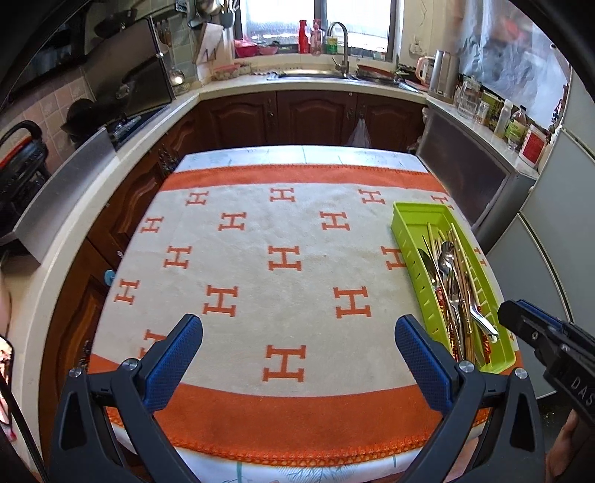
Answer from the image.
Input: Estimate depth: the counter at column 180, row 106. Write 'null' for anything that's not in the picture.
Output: ~25.4 inches
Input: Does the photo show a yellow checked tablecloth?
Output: No
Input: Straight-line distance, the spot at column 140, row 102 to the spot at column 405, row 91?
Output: ~48.0 inches
